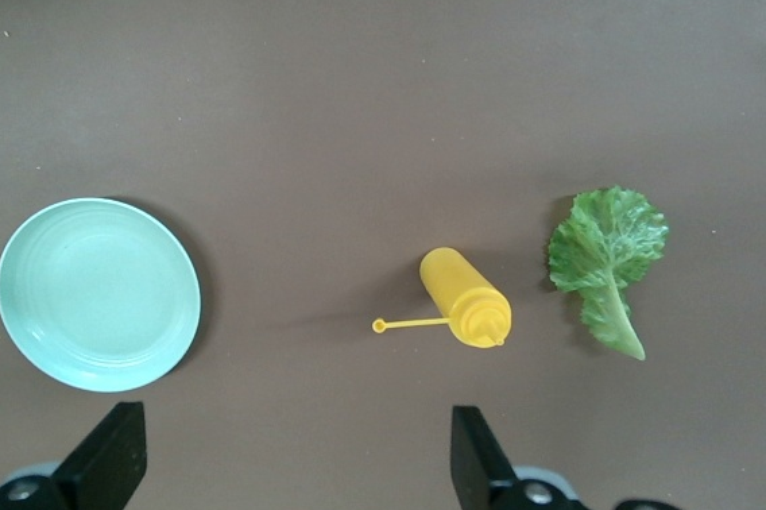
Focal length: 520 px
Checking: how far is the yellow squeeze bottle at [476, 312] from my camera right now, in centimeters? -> 38.5 cm, roughly.
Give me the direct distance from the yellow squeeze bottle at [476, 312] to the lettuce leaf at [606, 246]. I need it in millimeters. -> Somewhere around 206 mm.
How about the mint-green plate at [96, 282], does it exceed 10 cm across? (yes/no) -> Yes
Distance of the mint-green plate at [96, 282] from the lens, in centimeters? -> I'd estimate 52.5 cm.
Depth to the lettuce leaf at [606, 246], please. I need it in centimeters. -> I'd say 50.7 cm.
